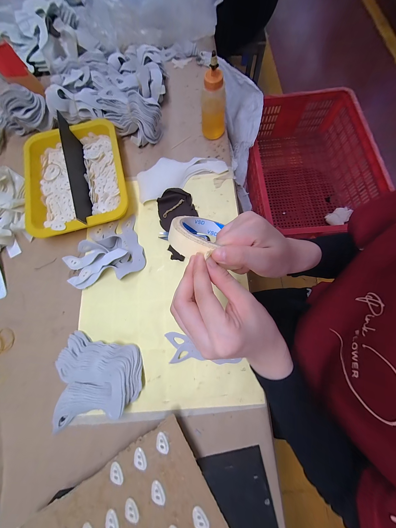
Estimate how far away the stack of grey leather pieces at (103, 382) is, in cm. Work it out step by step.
Endpoints: (70, 335), (69, 423)
Physical size ≈ 14.7 cm
Size in the image = √((70 - 69)² + (423 - 335)²) = 88 px
Focal length ≈ 180 px
Distance from the camera = focal length · physical size / size in the image = 180 · 14.7 / 88 = 30.1 cm
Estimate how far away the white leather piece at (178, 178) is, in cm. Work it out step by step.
Endpoints: (139, 196), (225, 162)
Physical size ≈ 20.5 cm
Size in the image = √((225 - 139)² + (196 - 162)²) = 92 px
Distance from the camera = focal length · physical size / size in the image = 180 · 20.5 / 92 = 40.1 cm
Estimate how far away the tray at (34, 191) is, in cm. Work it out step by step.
Endpoints: (76, 124), (76, 231)
Physical size ≈ 22.5 cm
Size in the image = 231 - 124 = 107 px
Distance from the camera = focal length · physical size / size in the image = 180 · 22.5 / 107 = 37.9 cm
